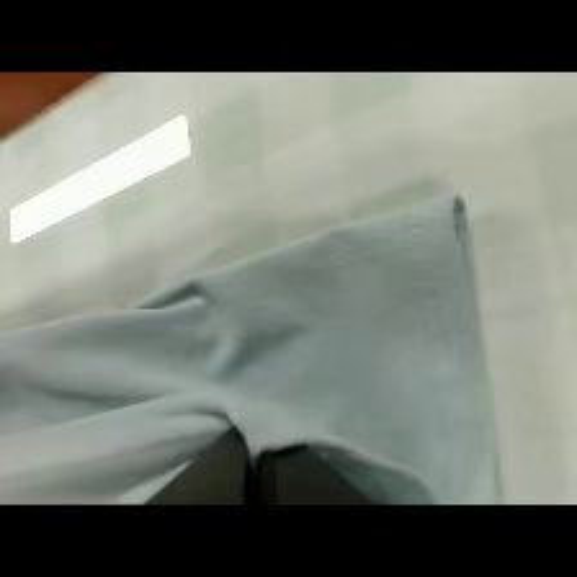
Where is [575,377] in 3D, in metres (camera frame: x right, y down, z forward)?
(0.117, 0.020, 0.213)

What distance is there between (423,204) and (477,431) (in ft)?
0.313

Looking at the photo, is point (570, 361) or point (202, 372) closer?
point (570, 361)

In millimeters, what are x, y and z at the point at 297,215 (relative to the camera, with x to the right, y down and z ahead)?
(23, -51, 285)

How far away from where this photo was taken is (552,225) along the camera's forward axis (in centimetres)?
22.3

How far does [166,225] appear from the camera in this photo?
33.1cm

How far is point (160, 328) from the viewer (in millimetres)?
310

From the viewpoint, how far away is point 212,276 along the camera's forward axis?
0.298m

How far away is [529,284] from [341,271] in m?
0.077

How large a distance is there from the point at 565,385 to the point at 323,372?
96mm

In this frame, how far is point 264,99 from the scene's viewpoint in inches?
12.00

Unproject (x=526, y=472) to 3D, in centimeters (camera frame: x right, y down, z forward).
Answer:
(10.1, 5.6, 21.8)

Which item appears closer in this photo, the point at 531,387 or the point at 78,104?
the point at 531,387

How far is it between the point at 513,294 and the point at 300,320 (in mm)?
91

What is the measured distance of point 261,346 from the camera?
28.2cm

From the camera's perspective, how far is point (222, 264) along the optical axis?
30.6 cm

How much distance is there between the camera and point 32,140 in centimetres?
40.6

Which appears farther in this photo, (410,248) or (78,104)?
(78,104)

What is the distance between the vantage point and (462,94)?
248mm

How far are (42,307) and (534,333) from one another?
0.948 feet

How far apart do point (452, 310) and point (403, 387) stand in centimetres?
3.8
